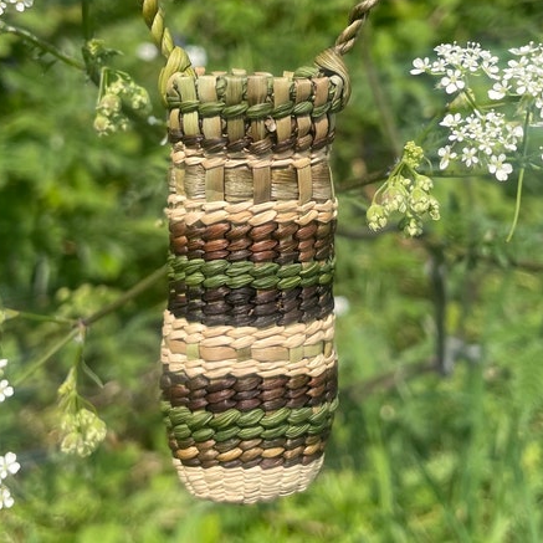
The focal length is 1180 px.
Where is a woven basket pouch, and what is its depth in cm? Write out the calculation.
Location: (251, 281)
Opposite edges: (244, 501), (255, 76)
Span in the image = √((255 − 244)² + (501 − 76)²) = 425 px
Real span ≈ 9.5 cm
Distance from the camera = focal length × real span / span in the image = 1180 × 9.5 / 425 = 26.4 cm
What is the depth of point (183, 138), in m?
0.255
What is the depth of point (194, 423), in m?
0.267
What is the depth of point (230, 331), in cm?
26.2
